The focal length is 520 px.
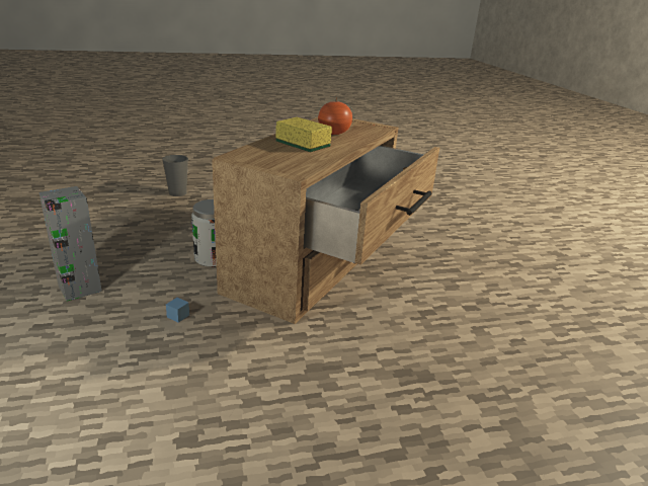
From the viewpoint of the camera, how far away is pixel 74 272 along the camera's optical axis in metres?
0.994

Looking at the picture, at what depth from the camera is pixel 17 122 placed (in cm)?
206.3

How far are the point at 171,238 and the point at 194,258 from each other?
0.138 m

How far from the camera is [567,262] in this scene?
1.280m

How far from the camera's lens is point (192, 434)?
29.21 inches

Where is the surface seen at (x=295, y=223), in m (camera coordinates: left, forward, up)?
(0.050, 0.896, 0.034)

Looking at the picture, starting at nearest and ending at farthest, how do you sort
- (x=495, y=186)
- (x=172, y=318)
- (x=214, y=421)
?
(x=214, y=421) → (x=172, y=318) → (x=495, y=186)

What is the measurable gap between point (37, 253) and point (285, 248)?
623mm

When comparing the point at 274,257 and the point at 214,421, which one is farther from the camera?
the point at 274,257

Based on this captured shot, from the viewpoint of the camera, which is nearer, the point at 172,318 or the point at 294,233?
the point at 294,233

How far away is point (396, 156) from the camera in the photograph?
1194mm

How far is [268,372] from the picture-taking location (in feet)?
2.848

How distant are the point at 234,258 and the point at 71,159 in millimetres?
1027

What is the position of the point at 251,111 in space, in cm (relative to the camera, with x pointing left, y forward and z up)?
(33.9, 242.5, 61.3)

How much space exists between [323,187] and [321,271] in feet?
0.695

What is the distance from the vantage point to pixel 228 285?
1039 mm

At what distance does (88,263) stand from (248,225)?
333mm

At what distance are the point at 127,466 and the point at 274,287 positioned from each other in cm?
39.9

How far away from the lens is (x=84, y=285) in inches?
40.02

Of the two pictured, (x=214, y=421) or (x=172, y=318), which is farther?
(x=172, y=318)

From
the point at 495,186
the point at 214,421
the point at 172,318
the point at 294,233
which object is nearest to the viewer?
the point at 214,421

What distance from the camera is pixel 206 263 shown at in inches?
45.14

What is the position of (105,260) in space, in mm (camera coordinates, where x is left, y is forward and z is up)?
(489, 1154, -40)
